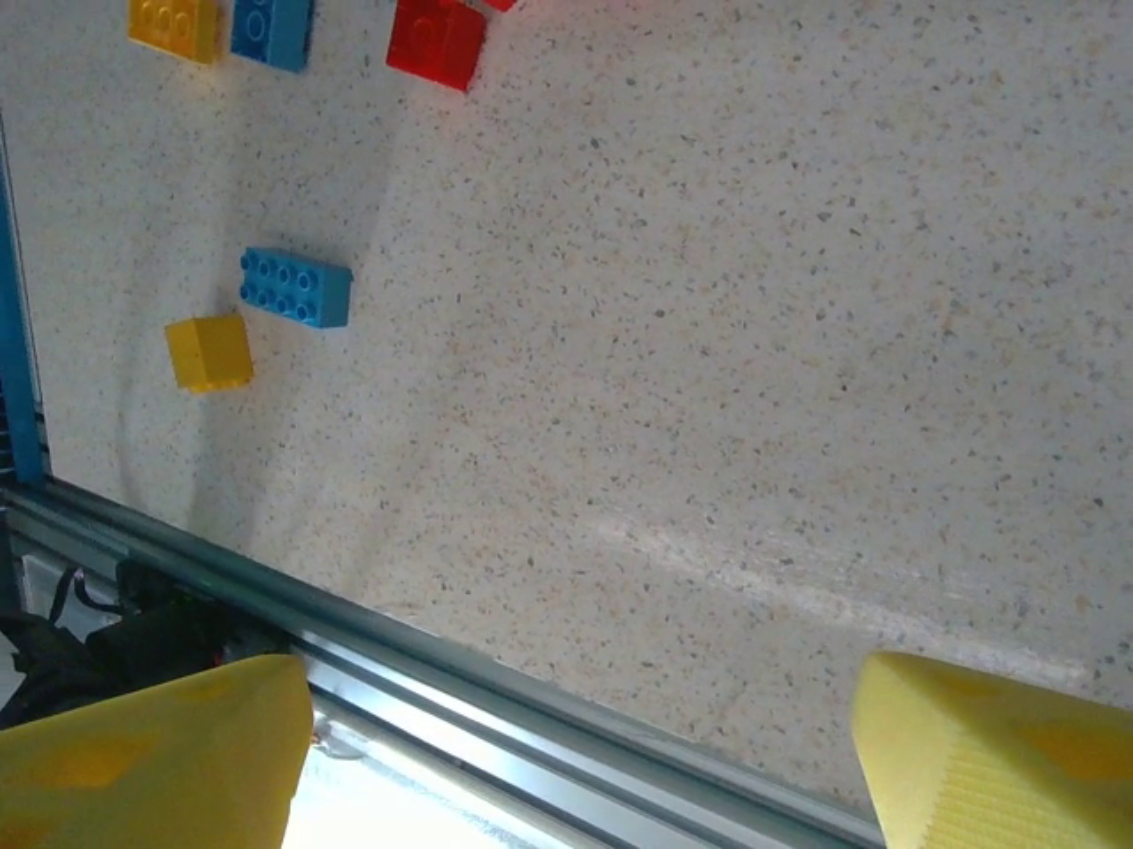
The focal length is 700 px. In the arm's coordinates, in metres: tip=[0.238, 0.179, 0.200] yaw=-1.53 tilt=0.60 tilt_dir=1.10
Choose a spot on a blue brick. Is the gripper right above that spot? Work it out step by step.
Blue brick: pixel (296, 287)
Where the gripper would land: (842, 444)
Gap right in the picture ~ -0.270 m
Gap up in the picture ~ 0.063 m
Picture right, in the arm's axes = (cos(yaw), sin(yaw)) = (cos(-1.53), sin(-1.53)) = (0.041, -0.999)
Picture up, in the arm's axes = (-sin(yaw), cos(yaw)) = (0.999, 0.041)
Move = gap right * picture right + gap up * picture up = -0.270 * (0.041, -0.999) + 0.063 * (0.999, 0.041) = (0.052, 0.272) m
New position = tip + move = (0.238, 0.179) + (0.052, 0.272) = (0.290, 0.451) m
Distance to move = sqrt(0.052**2 + 0.272**2) = 0.277 m
Lined up (within 0.02 m)? 0.277 >= 0.02, so no
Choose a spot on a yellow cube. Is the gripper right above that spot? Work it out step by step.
Yellow cube: pixel (209, 352)
Where the gripper would land: (842, 444)
Gap right in the picture ~ -0.345 m
Gap up in the picture ~ 0.027 m
Picture right, in the arm's axes = (cos(yaw), sin(yaw)) = (cos(-1.53), sin(-1.53)) = (0.041, -0.999)
Picture up, in the arm's axes = (-sin(yaw), cos(yaw)) = (0.999, 0.041)
Move = gap right * picture right + gap up * picture up = -0.345 * (0.041, -0.999) + 0.027 * (0.999, 0.041) = (0.013, 0.346) m
New position = tip + move = (0.238, 0.179) + (0.013, 0.346) = (0.251, 0.525) m
Distance to move = sqrt(0.013**2 + 0.346**2) = 0.346 m
Lined up (within 0.02 m)? 0.346 >= 0.02, so no
